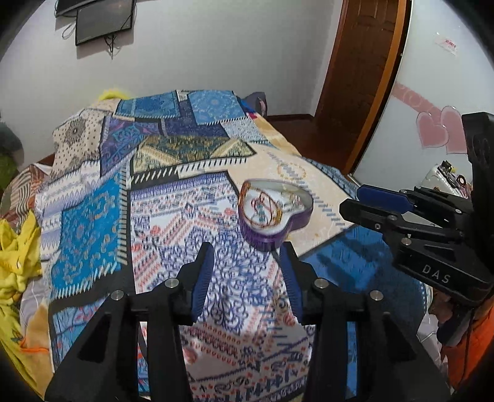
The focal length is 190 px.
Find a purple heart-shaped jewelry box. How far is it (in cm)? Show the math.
Location: (275, 213)
Edge pixels: (238, 213), (310, 218)
Span in pixels = sqrt((310 - 238)^2 + (218 - 213)^2) = 72 px
Physical span: about 9.3 cm
Depth = focal length * physical span / span in pixels = 190 * 9.3 / 72 = 24.5 cm
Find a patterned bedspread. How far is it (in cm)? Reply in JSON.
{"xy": [173, 198], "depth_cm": 27.4}
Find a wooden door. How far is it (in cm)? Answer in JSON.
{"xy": [355, 77], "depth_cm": 135.5}
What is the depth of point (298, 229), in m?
0.242
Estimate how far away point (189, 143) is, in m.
0.354
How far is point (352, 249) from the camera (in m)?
0.214
